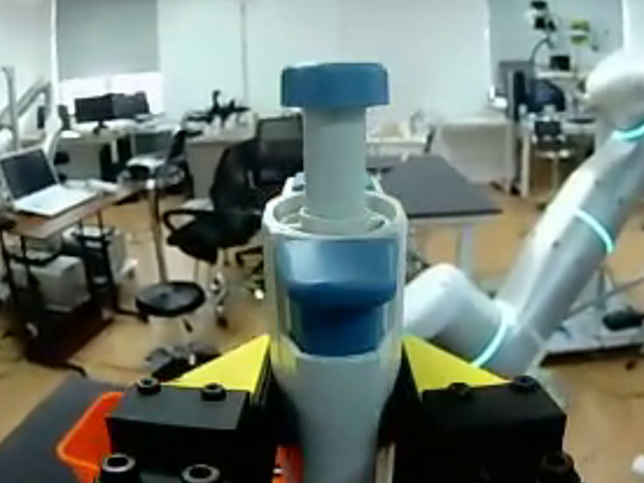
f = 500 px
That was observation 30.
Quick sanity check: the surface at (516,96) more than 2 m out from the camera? yes
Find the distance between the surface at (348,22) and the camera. 4.76 m
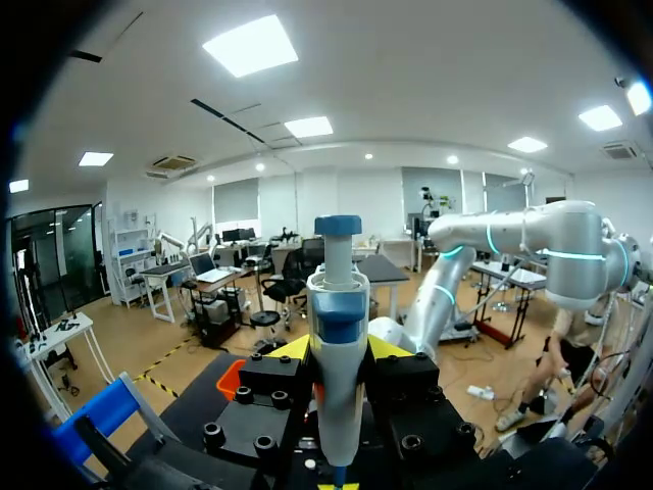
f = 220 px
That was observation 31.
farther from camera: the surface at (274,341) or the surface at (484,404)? the surface at (274,341)
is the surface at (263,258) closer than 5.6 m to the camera yes
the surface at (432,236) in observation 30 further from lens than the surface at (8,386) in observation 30 yes
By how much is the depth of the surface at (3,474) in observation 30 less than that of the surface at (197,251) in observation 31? 2.18 m
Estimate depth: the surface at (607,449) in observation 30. 1.46 m
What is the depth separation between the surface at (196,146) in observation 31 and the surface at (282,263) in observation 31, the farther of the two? 1.49 m
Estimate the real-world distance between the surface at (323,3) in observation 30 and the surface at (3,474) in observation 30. 5.04 m
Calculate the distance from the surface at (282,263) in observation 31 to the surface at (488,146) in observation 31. 4.56 m
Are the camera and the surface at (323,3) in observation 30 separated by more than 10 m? no
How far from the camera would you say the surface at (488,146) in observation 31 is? 2.85 m
